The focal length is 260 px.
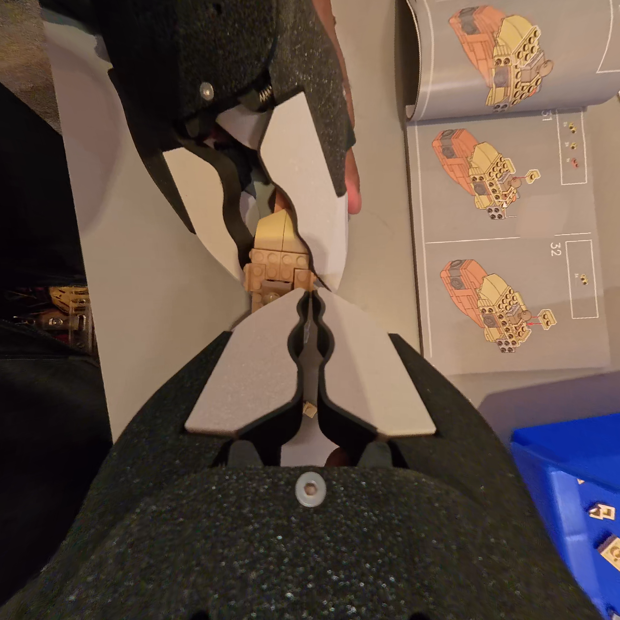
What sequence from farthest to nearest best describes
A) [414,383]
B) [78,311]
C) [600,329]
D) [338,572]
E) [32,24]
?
[32,24] → [78,311] → [600,329] → [414,383] → [338,572]

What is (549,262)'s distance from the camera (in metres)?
0.183

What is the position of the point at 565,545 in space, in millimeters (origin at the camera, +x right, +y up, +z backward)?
(130, -120, -132)

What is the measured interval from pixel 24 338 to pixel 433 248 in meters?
0.305

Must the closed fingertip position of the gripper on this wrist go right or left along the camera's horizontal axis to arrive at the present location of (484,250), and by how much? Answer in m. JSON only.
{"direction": "right", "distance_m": 0.125}

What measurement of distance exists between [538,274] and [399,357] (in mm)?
169

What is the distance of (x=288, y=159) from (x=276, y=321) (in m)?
0.071

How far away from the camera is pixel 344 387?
0.075m

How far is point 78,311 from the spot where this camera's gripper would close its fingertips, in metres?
0.237

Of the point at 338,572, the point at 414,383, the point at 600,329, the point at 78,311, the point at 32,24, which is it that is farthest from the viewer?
the point at 32,24

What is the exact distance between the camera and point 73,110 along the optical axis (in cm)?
20.4

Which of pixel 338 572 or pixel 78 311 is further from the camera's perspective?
pixel 78 311

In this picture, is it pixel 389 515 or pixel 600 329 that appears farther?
pixel 600 329

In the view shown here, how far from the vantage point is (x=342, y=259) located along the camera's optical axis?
0.456ft

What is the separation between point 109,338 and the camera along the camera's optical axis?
0.198m

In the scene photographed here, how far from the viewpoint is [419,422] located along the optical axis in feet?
0.218

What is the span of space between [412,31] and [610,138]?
0.163 metres

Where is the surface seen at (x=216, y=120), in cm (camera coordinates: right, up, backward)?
(-4.5, 9.2, -12.6)

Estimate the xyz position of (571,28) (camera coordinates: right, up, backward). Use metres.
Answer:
(0.151, 0.162, -0.150)

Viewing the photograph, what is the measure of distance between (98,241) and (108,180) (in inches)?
1.87

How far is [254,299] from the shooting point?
0.498 ft

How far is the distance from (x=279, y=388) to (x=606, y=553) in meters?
0.268

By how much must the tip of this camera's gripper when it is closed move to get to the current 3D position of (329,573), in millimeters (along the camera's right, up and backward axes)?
(3, -50, 104)

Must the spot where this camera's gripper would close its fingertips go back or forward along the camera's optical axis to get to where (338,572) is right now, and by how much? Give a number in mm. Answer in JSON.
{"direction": "back", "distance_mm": 104}

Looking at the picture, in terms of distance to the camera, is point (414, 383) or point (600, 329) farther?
point (600, 329)

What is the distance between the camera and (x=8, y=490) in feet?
0.593

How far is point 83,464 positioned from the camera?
229 millimetres
